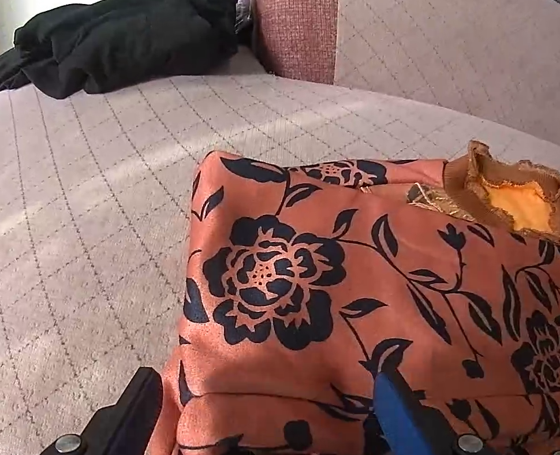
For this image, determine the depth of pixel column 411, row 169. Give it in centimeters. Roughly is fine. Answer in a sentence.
In camera coordinates, pixel column 411, row 169 has a depth of 26 cm.
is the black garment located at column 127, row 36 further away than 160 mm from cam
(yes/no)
Yes
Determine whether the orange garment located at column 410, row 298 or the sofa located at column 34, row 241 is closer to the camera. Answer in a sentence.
In this photo, of the orange garment located at column 410, row 298 and the sofa located at column 34, row 241, the one closer to the camera is the orange garment.
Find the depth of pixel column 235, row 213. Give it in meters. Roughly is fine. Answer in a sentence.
Along the camera's viewing axis, pixel column 235, row 213 is 0.20 m out.
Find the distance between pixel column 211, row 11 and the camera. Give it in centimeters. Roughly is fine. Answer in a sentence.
The distance between the lens and pixel column 211, row 11 is 36 cm.
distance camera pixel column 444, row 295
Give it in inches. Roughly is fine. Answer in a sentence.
The camera sees pixel column 444, row 295 at a depth of 7 in.
